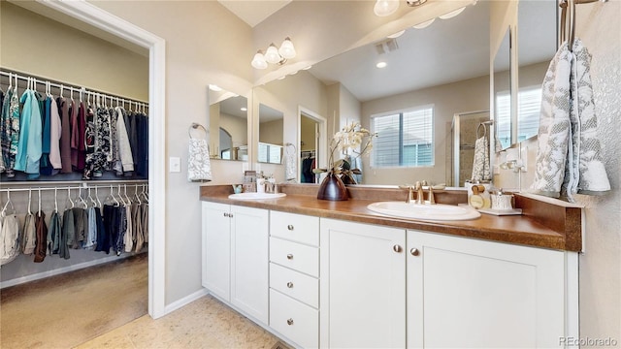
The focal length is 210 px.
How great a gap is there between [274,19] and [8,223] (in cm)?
290

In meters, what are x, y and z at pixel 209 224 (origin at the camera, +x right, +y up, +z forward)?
(-0.83, -0.41, 1.75)

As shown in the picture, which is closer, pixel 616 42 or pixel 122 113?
pixel 616 42

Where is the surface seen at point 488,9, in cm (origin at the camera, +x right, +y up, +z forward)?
(100, 93, 121)

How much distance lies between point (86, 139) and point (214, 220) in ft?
5.44

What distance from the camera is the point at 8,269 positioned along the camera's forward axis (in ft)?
6.34

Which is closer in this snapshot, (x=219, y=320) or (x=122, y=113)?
(x=219, y=320)

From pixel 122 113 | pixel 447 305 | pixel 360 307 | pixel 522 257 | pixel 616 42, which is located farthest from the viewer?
pixel 122 113

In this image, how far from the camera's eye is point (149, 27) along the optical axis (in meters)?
1.55

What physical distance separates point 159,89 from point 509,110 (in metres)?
2.15

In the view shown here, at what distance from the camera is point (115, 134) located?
229 centimetres

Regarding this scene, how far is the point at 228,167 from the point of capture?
2.09 m

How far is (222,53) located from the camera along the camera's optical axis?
202cm

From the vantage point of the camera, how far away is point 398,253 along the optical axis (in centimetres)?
87

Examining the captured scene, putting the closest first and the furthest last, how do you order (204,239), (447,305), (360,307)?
(447,305)
(360,307)
(204,239)

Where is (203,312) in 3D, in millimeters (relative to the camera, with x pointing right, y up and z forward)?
(-810, -1045, 1621)

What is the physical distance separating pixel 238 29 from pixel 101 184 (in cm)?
227

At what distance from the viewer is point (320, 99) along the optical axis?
1.83 metres

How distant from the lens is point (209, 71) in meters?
1.91

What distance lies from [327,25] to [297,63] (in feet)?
1.27

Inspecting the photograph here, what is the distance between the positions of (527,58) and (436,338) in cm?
116

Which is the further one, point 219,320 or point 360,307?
point 219,320

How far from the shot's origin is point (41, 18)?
2.06 meters
